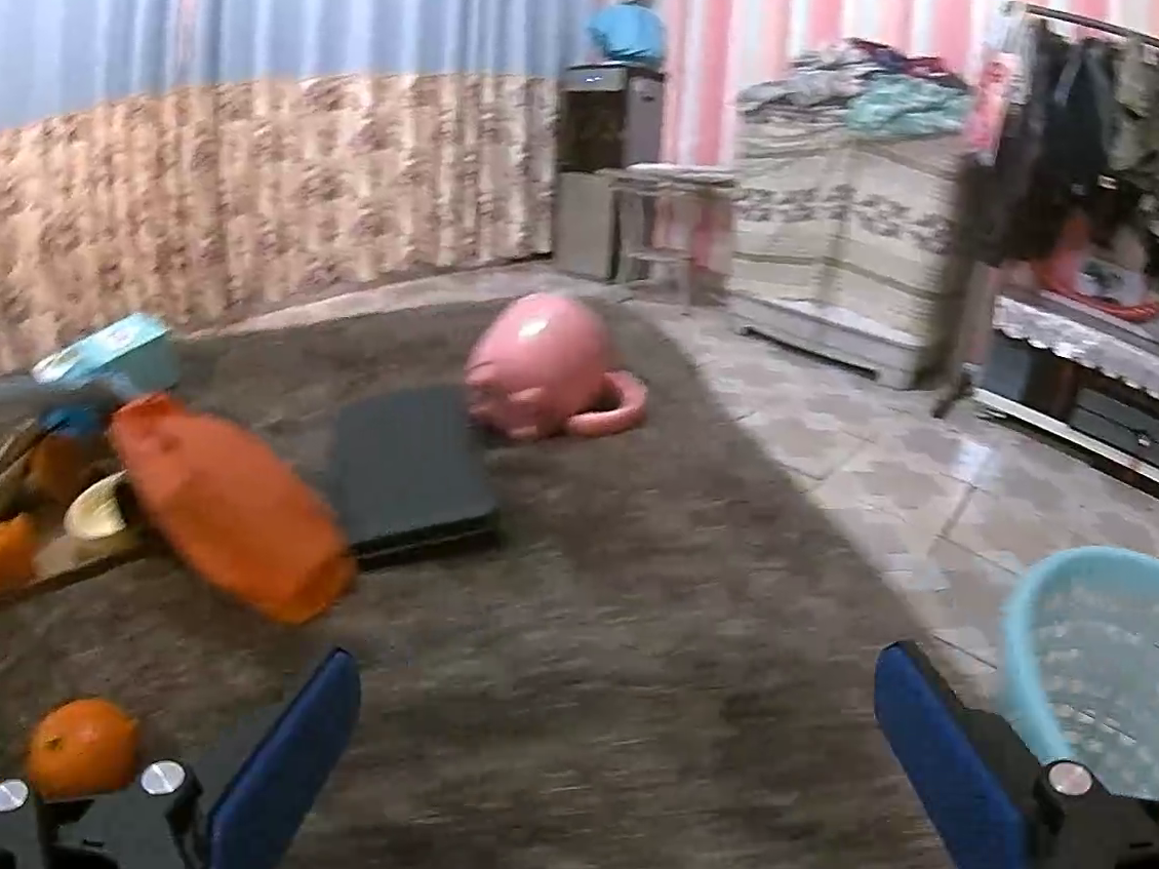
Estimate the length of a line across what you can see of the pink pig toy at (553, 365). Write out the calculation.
True span ~ 8.4 cm
Edge pixels: (549, 294), (558, 433)
Span in pixels = sqrt((558 - 549)**2 + (433 - 294)**2) = 139 px
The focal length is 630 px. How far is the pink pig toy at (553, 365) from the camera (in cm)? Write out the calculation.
Distance = focal length * true span / span in pixels = 630 * 8.4 / 139 = 38.1 cm
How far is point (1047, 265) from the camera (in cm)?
171.8
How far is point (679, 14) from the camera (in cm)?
235.9
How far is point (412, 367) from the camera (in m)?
0.446
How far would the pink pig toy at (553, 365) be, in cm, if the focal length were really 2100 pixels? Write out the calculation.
Distance = focal length * true span / span in pixels = 2100 * 8.4 / 139 = 126.9 cm
